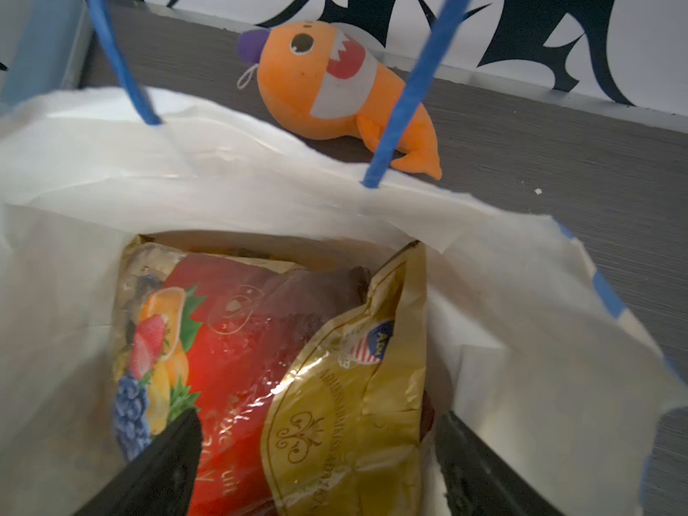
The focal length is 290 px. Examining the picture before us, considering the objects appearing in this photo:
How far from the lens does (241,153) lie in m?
0.101

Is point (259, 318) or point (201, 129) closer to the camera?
point (201, 129)

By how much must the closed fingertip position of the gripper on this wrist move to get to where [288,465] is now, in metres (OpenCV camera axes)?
(-0.024, 0.055, 0.061)

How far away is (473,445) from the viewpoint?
7.7 cm

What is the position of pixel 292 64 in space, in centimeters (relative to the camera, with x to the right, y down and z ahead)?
(-5.1, -17.2, 27.3)

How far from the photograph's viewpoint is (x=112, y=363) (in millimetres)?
183

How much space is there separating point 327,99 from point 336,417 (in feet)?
0.838

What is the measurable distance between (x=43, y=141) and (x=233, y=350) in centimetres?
11.4

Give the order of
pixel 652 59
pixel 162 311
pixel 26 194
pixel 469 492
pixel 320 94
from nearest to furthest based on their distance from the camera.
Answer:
1. pixel 469 492
2. pixel 26 194
3. pixel 162 311
4. pixel 320 94
5. pixel 652 59

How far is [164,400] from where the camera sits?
15.6 centimetres

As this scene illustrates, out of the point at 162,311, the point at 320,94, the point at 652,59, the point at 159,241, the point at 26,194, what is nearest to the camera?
the point at 26,194

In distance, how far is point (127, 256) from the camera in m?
0.190

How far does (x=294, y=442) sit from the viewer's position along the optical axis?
15.3 centimetres

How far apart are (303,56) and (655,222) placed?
1.338 feet

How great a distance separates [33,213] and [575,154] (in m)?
0.484

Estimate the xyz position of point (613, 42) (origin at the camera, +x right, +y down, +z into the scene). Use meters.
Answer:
(0.283, -0.212, 0.332)

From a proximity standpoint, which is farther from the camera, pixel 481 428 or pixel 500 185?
pixel 500 185

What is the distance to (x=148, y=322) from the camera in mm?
166

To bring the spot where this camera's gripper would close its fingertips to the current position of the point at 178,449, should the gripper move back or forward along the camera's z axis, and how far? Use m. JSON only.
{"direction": "back", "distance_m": 0.026}

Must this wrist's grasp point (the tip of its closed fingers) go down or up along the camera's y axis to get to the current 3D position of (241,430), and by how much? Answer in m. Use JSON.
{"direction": "down", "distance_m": 0.033}

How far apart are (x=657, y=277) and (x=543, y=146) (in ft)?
0.567

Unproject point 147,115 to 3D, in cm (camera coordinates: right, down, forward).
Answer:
(-6.0, -4.0, 8.3)

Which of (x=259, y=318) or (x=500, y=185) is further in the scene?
(x=500, y=185)

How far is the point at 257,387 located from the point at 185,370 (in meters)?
0.043

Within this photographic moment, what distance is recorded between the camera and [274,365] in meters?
0.152

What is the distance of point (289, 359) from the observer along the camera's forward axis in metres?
0.152

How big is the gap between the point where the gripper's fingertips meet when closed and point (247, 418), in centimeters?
7.4
